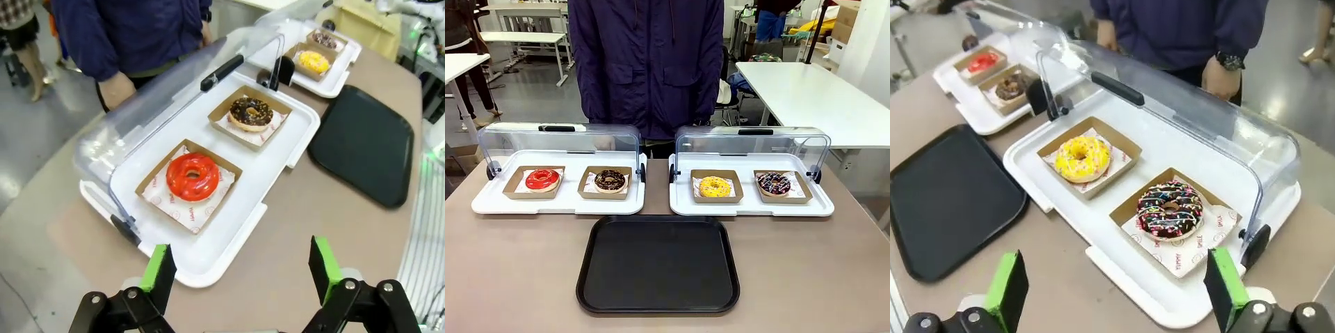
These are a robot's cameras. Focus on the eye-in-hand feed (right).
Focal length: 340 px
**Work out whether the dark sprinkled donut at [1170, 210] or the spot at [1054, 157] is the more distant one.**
the spot at [1054, 157]

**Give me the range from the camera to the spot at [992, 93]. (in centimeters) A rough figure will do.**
about 80 cm

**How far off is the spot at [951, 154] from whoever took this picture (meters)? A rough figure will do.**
about 0.68 m

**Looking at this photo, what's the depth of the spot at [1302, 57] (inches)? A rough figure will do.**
about 88 in

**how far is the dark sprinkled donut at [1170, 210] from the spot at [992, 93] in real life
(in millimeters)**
about 561 mm

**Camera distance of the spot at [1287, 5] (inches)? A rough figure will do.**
about 117 in

